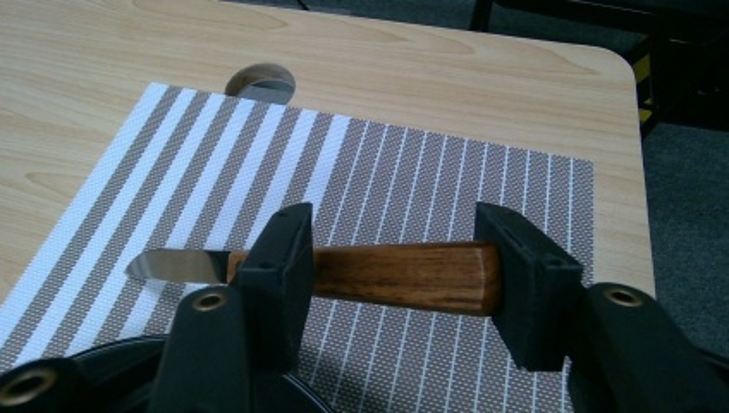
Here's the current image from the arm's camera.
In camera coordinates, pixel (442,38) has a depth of 275 mm.
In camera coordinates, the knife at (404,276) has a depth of 93 mm.
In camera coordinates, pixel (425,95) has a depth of 253 mm.
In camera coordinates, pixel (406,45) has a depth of 273 mm.
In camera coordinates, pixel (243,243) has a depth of 211 mm.
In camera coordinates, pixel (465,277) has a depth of 87 mm.
